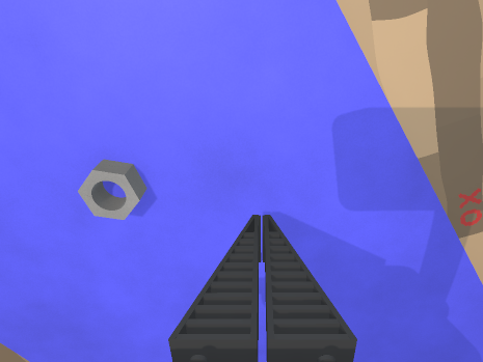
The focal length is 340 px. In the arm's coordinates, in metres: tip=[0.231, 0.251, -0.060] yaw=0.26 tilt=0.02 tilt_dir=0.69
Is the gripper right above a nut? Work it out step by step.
Nut: at (107, 200)
Spot straight below the gripper: (260, 209)
Error right in the picture ~ -0.079 m
Error up in the picture ~ 0.011 m
Picture right, in the arm's axes = (cos(yaw), sin(yaw)) = (cos(0.26), sin(0.26)) = (0.966, 0.257)
Picture up, in the arm's axes = (-sin(yaw), cos(yaw)) = (-0.257, 0.966)
Move = error right * picture right + error up * picture up = -0.079 * (0.966, 0.257) + 0.011 * (-0.257, 0.966) = (-0.079, -0.010) m
Goal = tip + move = (0.231, 0.251) + (-0.079, -0.010) = (0.152, 0.241) m
Length of the move = sqrt((-0.079)**2 + (-0.010)**2) = 0.080 m
Lined up (within 0.02 m)? 0.080 >= 0.02, so no
